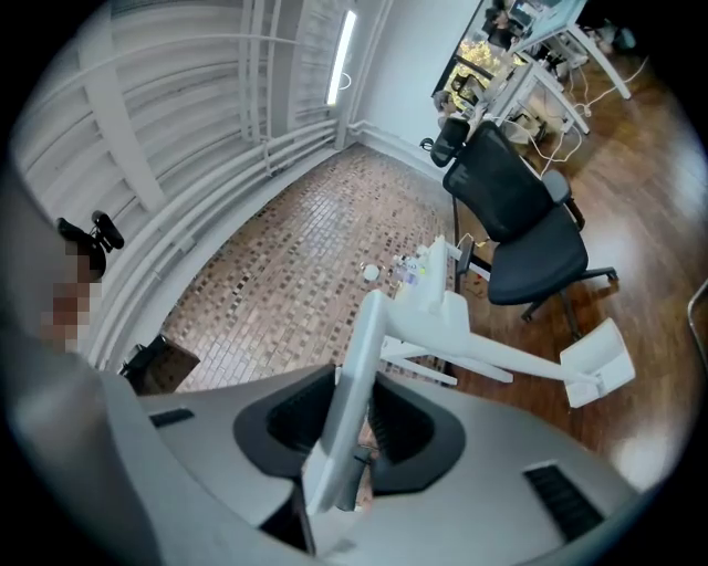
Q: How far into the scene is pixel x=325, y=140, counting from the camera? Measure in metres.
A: 2.20 metres.
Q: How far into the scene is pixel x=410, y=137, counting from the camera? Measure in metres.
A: 2.36 metres.
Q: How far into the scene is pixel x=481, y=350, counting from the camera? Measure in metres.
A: 0.10 metres.
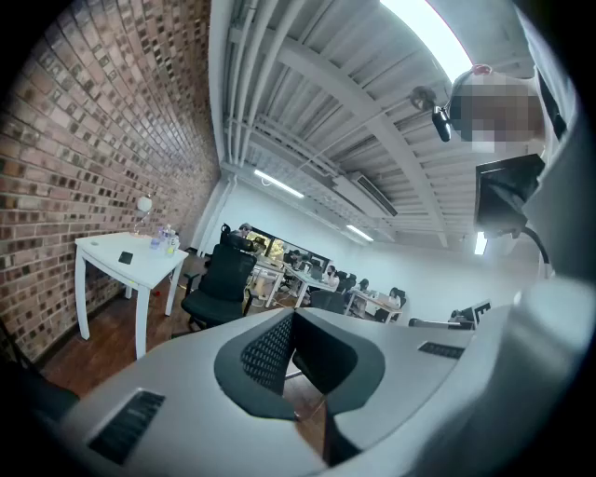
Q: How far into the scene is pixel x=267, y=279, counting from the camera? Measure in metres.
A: 4.28 metres.
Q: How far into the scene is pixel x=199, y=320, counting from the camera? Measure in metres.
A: 1.16 metres.
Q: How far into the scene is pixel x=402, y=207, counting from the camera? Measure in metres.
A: 2.83 metres.
